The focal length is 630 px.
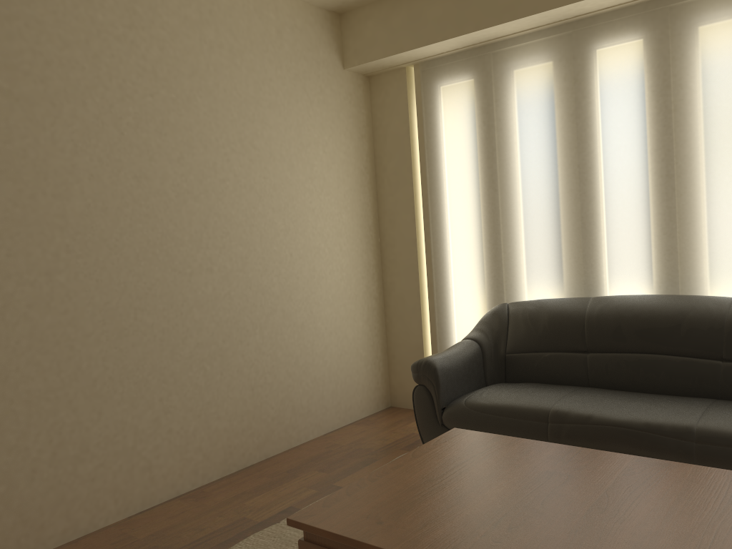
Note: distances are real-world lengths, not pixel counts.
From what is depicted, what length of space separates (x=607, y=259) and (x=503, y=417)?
4.25ft

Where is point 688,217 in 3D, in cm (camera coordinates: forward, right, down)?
(359, 182, -32)

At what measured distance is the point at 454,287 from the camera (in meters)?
4.58

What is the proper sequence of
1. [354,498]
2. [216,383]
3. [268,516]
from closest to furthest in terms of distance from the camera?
[354,498]
[268,516]
[216,383]

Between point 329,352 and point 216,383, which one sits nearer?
point 216,383

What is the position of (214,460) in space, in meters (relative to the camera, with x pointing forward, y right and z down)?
(3.71, -0.88, 1.09)

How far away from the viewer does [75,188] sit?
121 inches

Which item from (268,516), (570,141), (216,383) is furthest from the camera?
(570,141)

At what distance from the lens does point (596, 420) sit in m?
2.97

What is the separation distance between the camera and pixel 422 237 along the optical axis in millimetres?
4825

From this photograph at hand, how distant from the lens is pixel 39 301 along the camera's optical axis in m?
2.94

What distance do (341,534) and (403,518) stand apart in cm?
20

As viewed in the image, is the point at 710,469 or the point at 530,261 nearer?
the point at 710,469

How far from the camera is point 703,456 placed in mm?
2677

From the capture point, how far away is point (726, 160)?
345 centimetres

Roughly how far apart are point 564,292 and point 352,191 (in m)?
1.69

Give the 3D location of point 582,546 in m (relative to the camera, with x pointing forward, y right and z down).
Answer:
(1.71, 0.58, 0.73)

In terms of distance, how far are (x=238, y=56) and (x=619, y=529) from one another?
3305mm

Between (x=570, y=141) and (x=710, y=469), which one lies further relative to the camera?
(x=570, y=141)

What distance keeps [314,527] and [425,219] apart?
3.07 meters

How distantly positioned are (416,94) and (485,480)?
3.19 m

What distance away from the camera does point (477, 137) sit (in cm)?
436

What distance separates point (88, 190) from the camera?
3139mm
